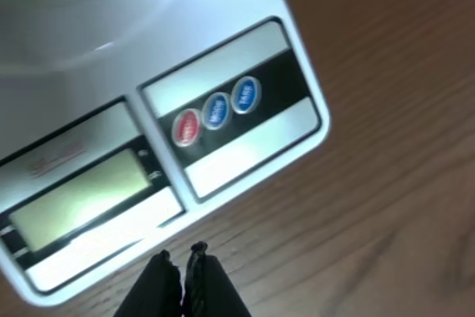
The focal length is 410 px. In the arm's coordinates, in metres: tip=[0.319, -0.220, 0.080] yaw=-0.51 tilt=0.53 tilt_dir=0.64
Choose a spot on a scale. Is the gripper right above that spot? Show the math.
Scale: at (87, 154)
Spot straight below the gripper: (142, 221)
Error right in the image ≈ -0.022 m
Error up in the image ≈ 0.028 m
Image right, in the arm's axes = (cos(yaw), sin(yaw)) = (cos(-0.51), sin(-0.51)) = (0.873, -0.488)
Image up, in the arm's axes = (-sin(yaw), cos(yaw)) = (0.488, 0.873)
Move = error right · image right + error up · image up = -0.022 · (0.873, -0.488) + 0.028 · (0.488, 0.873) = (-0.006, 0.035) m
Target = tip + move = (0.319, -0.220) + (-0.006, 0.035) = (0.313, -0.185) m
Length of the move = √((-0.006)² + 0.035²) = 0.036 m
Lined up (within 0.02 m)? 0.036 ≥ 0.02, so no
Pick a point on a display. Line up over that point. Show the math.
Display: at (112, 181)
Spot straight below the gripper: (142, 221)
Error right in the image ≈ -0.012 m
Error up in the image ≈ 0.016 m
Image right, in the arm's axes = (cos(yaw), sin(yaw)) = (cos(-0.51), sin(-0.51)) = (0.873, -0.488)
Image up, in the arm's axes = (-sin(yaw), cos(yaw)) = (0.488, 0.873)
Move = error right · image right + error up · image up = -0.012 · (0.873, -0.488) + 0.016 · (0.488, 0.873) = (-0.003, 0.020) m
Target = tip + move = (0.319, -0.220) + (-0.003, 0.020) = (0.316, -0.200) m
Length of the move = √((-0.003)² + 0.020²) = 0.02022 m
Already lined up (within 0.02 m)? 0.02022 ≥ 0.02, so no
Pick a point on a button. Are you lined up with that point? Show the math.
Button: at (217, 106)
Spot straight below the gripper: (142, 221)
Error right in the image ≈ 0.030 m
Error up in the image ≈ 0.048 m
Image right, in the arm's axes = (cos(yaw), sin(yaw)) = (cos(-0.51), sin(-0.51)) = (0.873, -0.488)
Image up, in the arm's axes = (-sin(yaw), cos(yaw)) = (0.488, 0.873)
Move = error right · image right + error up · image up = 0.030 · (0.873, -0.488) + 0.048 · (0.488, 0.873) = (0.050, 0.027) m
Target = tip + move = (0.319, -0.220) + (0.050, 0.027) = (0.369, -0.193) m
Length of the move = √(0.050² + 0.027²) = 0.057 m
Lined up (within 0.02 m)? 0.057 ≥ 0.02, so no
